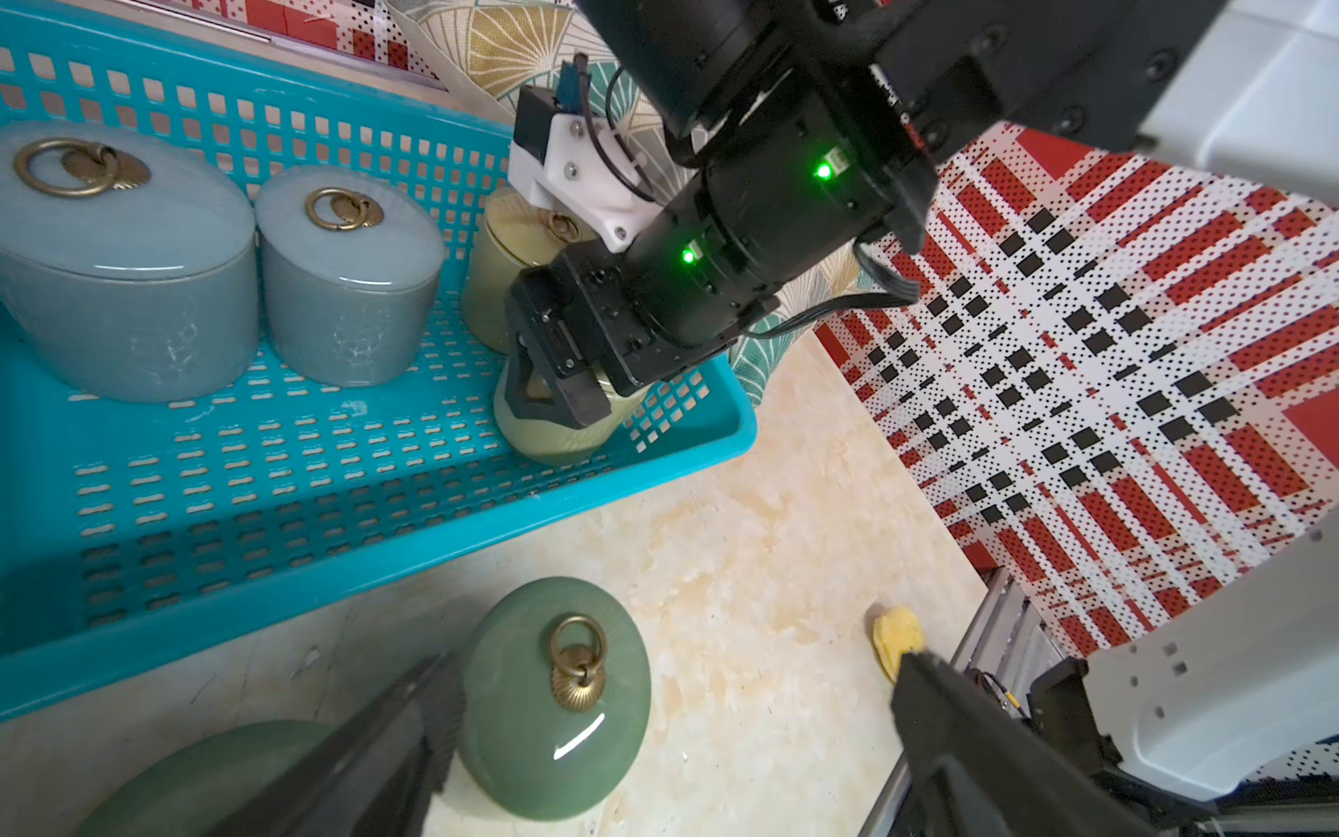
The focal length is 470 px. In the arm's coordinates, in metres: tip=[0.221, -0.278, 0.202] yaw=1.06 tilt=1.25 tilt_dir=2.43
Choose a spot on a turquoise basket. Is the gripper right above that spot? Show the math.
Turquoise basket: at (197, 518)
Spot straight below the gripper: (512, 753)
Error right in the picture ≈ -0.141 m
Error up in the picture ≈ 0.084 m
Picture right, in the arm's axes = (cos(yaw), sin(yaw)) = (cos(1.06), sin(1.06)) = (0.489, 0.872)
Picture up, in the arm's axes = (-sin(yaw), cos(yaw)) = (-0.872, 0.489)
Move = error right × picture right + error up × picture up = -0.141 × (0.489, 0.872) + 0.084 × (-0.872, 0.489) = (-0.142, -0.082) m
Target = tip + move = (0.221, -0.278) + (-0.142, -0.082) = (0.079, -0.360) m
Distance to move = √((-0.142)² + (-0.082)²) = 0.164 m
Lined up (within 0.02 m)? 0.164 ≥ 0.02, so no
